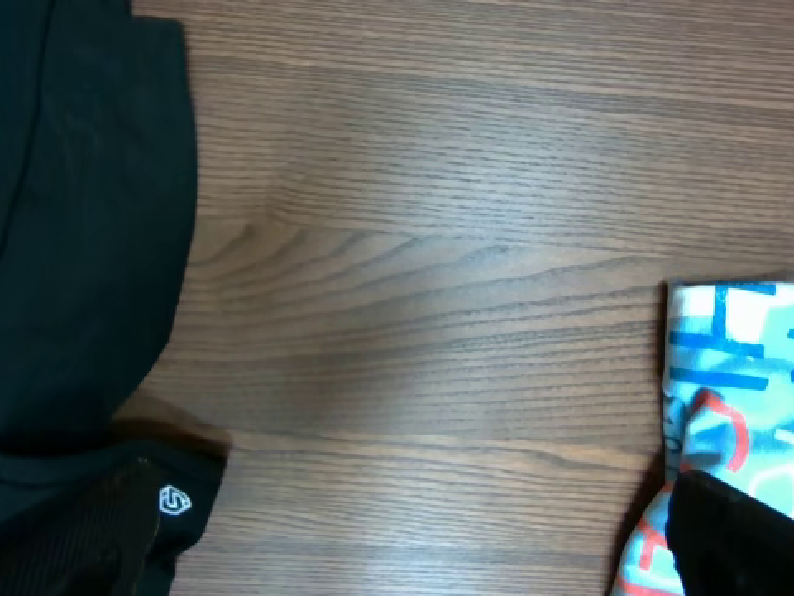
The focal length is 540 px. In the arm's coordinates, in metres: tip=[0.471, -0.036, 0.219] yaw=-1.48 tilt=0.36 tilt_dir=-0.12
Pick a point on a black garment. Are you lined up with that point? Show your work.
Black garment: at (42, 123)
Spot straight below the gripper: (385, 318)
Error right in the image ~ -0.182 m
Error up in the image ~ 0.105 m
Image right, in the arm's axes = (cos(yaw), sin(yaw)) = (cos(-1.48), sin(-1.48)) = (0.091, -0.996)
Image up, in the arm's axes = (-sin(yaw), cos(yaw)) = (0.996, 0.091)
Move = error right * image right + error up * image up = -0.182 * (0.091, -0.996) + 0.105 * (0.996, 0.091) = (0.088, 0.191) m
Goal = tip + move = (0.471, -0.036) + (0.088, 0.191) = (0.559, 0.155) m
Length of the move = sqrt(0.088**2 + 0.191**2) = 0.210 m
Lined up (within 0.02 m)? 0.210 >= 0.02, so no
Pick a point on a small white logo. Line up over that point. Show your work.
Small white logo: at (174, 502)
Spot straight below the gripper: (385, 318)
Error right in the image ~ -0.121 m
Error up in the image ~ -0.106 m
Image right, in the arm's axes = (cos(yaw), sin(yaw)) = (cos(-1.48), sin(-1.48)) = (0.091, -0.996)
Image up, in the arm's axes = (-sin(yaw), cos(yaw)) = (0.996, 0.091)
Move = error right * image right + error up * image up = -0.121 * (0.091, -0.996) + (-0.106) * (0.996, 0.091) = (-0.117, 0.111) m
Goal = tip + move = (0.471, -0.036) + (-0.117, 0.111) = (0.354, 0.075) m
Length of the move = sqrt((-0.117)**2 + 0.111**2) = 0.161 m
Lined up already (within 0.02 m)? 0.161 >= 0.02, so no
